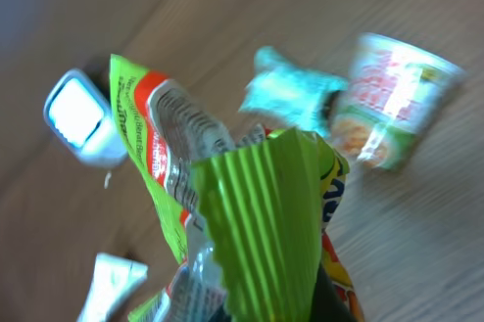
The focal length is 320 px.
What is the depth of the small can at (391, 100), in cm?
27.4
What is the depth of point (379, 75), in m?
0.275
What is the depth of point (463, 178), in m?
0.314
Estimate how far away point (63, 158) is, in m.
0.609
